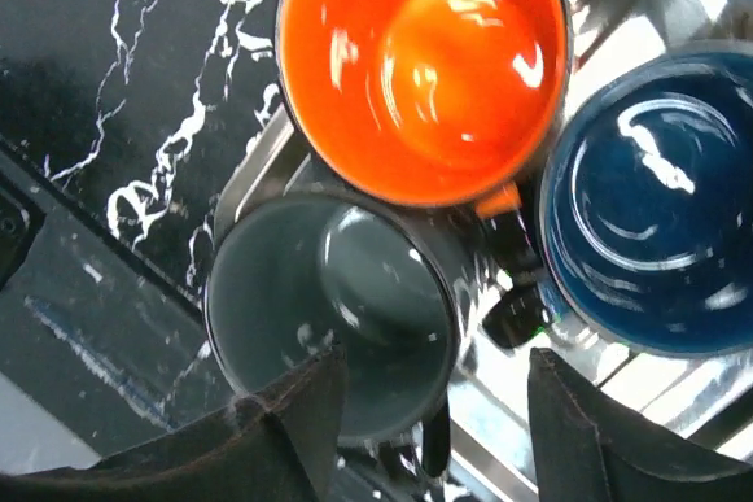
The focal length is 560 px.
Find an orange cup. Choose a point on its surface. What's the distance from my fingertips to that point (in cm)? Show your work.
Where the fingertips would meet: pixel (432, 359), depth ≈ 14.9 cm
Orange cup: pixel (425, 59), depth ≈ 22.7 cm
Forward = object depth - fingertip depth = 22.7 - 14.9 = 7.8 cm
Right of the fingertips ≈ -0.7 cm
Down from the fingertips ≈ -11.2 cm
Straight-line distance = √(forward² + right² + down²) = √(7.8² + (-0.7)² + (-11.2)²) = 13.7 cm
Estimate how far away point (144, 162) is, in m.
0.28
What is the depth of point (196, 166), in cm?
27.5
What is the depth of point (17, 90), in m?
0.28
